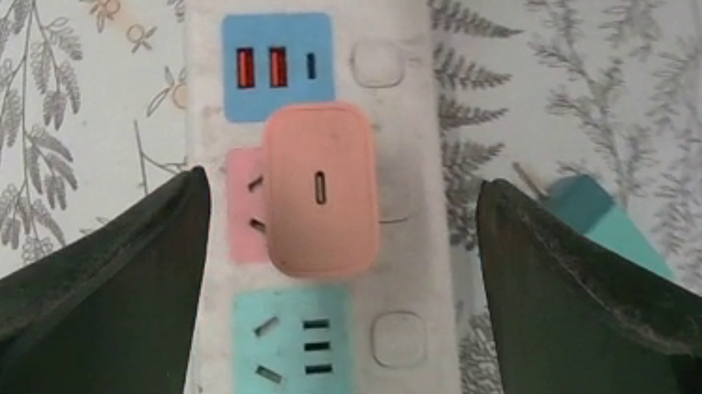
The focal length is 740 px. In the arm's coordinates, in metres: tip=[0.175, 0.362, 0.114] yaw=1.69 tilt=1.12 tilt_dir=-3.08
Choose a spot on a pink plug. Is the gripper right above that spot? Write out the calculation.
Pink plug: pixel (320, 152)
Where the gripper would land: (327, 207)
Offset right in the image ≈ -0.002 m
Offset up in the image ≈ 0.013 m
Image right, in the arm's axes = (cos(yaw), sin(yaw)) = (cos(1.69), sin(1.69)) = (-0.119, 0.993)
Image up, in the arm's axes = (-sin(yaw), cos(yaw)) = (-0.993, -0.119)
Move = offset right · image right + offset up · image up = -0.002 · (-0.119, 0.993) + 0.013 · (-0.993, -0.119) = (-0.013, -0.004) m
New position = tip + move = (0.175, 0.362) + (-0.013, -0.004) = (0.162, 0.358) m
Distance to move = √((-0.013)² + (-0.004)²) = 0.014 m
Lined up (within 0.02 m)? 0.014 < 0.02, so yes
